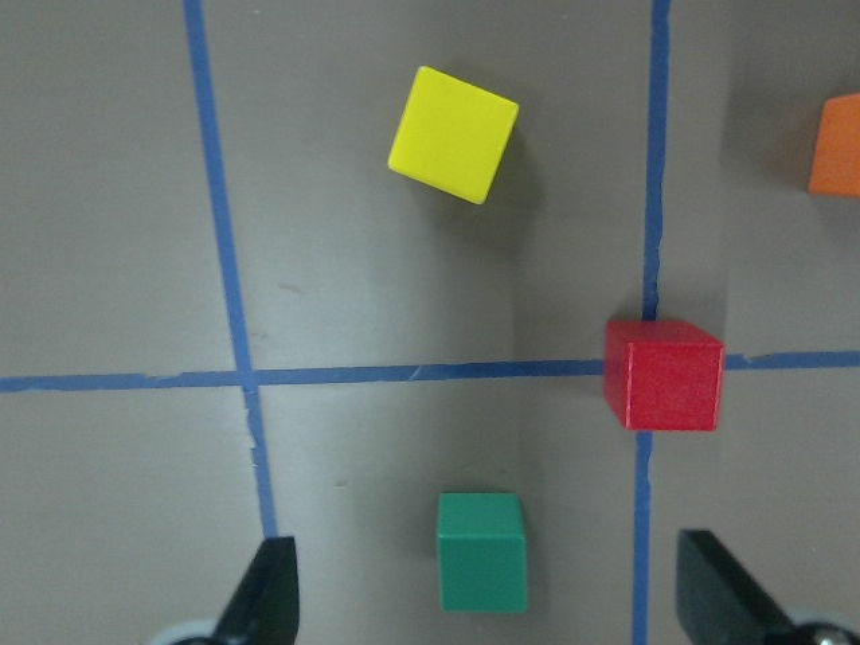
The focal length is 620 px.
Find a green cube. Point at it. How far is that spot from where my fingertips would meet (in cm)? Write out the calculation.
Where the fingertips would meet: pixel (481, 548), depth: about 16.0 cm
Green cube: pixel (479, 531), depth: about 35.0 cm
Forward = object depth - fingertip depth = 35.0 - 16.0 = 19.0 cm
Right of the fingertips: about 1.3 cm
Down from the fingertips: about 5.9 cm
Distance = sqrt(forward^2 + right^2 + down^2) = sqrt(19.0^2 + 1.3^2 + 5.9^2) = 19.9 cm
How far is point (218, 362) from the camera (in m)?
0.38
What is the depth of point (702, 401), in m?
0.32
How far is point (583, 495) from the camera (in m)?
0.39
